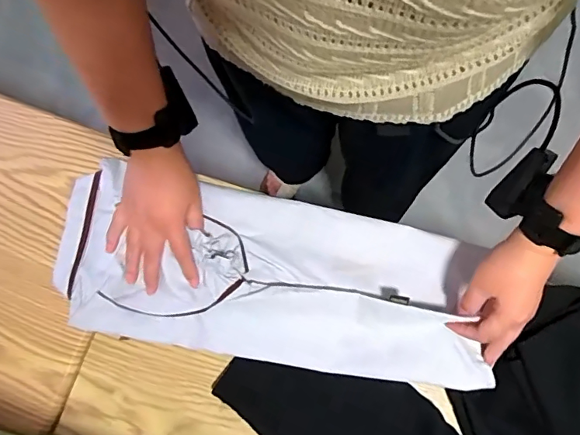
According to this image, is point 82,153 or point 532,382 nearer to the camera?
point 532,382

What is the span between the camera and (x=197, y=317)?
1.679ft

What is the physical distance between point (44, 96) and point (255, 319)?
1254 millimetres

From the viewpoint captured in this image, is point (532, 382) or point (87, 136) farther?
point (87, 136)

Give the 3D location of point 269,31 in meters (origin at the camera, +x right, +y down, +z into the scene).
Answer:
(-0.014, -0.125, 0.330)

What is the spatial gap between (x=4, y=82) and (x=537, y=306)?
149.4 cm

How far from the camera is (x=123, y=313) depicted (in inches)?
20.31

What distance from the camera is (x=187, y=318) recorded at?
1.681 feet

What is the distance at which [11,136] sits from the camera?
0.587 meters

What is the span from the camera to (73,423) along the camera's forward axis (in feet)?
1.685

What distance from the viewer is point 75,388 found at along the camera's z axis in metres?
0.523

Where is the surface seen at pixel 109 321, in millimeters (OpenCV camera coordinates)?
(-198, 115, 521)

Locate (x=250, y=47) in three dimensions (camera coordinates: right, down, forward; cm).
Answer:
(-3.2, -13.6, 39.2)

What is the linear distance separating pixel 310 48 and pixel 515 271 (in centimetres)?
27.0

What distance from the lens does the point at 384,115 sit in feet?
1.501

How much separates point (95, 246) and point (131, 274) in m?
0.051

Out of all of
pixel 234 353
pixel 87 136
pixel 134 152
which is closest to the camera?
pixel 134 152

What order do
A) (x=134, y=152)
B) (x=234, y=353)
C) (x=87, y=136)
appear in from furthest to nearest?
1. (x=87, y=136)
2. (x=234, y=353)
3. (x=134, y=152)

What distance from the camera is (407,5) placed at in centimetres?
24.5

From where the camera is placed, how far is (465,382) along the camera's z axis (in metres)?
0.489

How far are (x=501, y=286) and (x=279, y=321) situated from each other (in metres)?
0.223

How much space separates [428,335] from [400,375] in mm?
53
